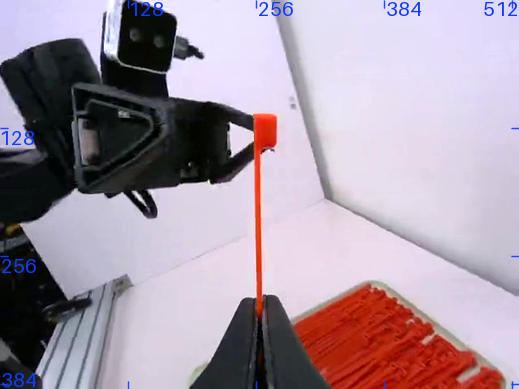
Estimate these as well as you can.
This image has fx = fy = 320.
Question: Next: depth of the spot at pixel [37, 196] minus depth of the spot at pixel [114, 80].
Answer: 1.5 inches

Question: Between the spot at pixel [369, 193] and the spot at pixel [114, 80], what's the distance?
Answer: 26.8 inches

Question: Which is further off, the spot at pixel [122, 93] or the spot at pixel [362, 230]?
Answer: The spot at pixel [362, 230]

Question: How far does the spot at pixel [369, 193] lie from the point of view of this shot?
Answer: 31.1 inches

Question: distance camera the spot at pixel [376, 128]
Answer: 26.6 inches

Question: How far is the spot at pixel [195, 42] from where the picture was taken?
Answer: 30.1 inches

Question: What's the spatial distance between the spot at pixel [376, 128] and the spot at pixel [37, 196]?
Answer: 24.2 inches

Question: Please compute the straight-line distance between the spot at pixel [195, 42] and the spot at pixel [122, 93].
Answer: 26.7 inches

